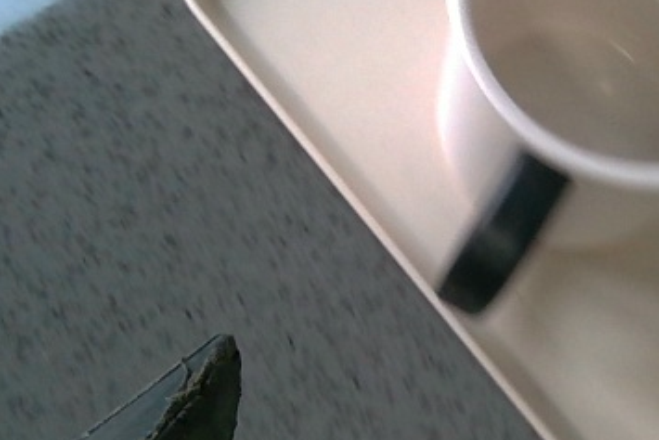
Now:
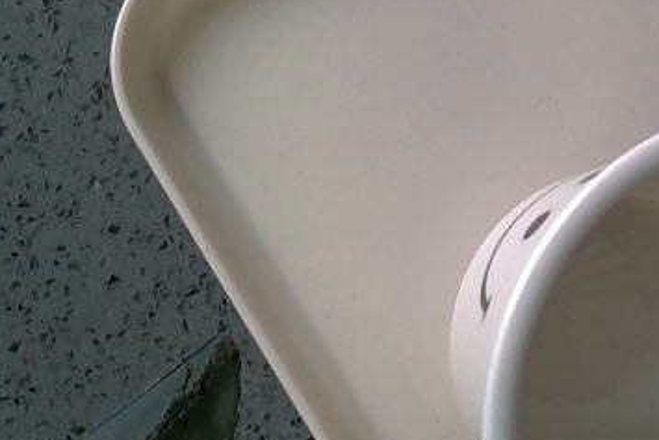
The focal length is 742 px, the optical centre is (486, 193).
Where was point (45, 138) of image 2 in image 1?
[132, 43]
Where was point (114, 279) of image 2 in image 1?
[191, 133]
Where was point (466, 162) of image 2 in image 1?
[438, 28]
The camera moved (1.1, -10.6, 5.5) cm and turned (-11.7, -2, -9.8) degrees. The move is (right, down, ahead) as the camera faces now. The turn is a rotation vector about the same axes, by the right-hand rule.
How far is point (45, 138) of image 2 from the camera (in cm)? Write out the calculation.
In image 1: (132, 43)
Lens distortion: small
Corrected for the turn = (132, 43) rotated by (11.7, 2, 9.8) degrees = (184, -181)
Parallax in y = -181 - 138 = -319 px
Pixels from centre = -181 - 193 = -374 px
Depth = (focal length * move down - pixels from centre * move ahead) / parallax = (742 * (-10.6) - (-374) * 5.5) / (-319) = (-7865.2 - (-2057)) / (-319) = -5808.2 / (-319) = 18.2 cm
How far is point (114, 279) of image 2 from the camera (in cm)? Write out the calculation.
In image 1: (191, 133)
Lens distortion: small
Corrected for the turn = (191, 133) rotated by (11.7, 2, 9.8) degrees = (236, -72)
Parallax in y = -72 - 279 = -351 px
Pixels from centre = -72 - 193 = -265 px
Depth = (focal length * move down - pixels from centre * move ahead) / parallax = (742 * (-10.6) - (-265) * 5.5) / (-351) = (-7865.2 - (-1457.5)) / (-351) = -6407.7 / (-351) = 18.3 cm
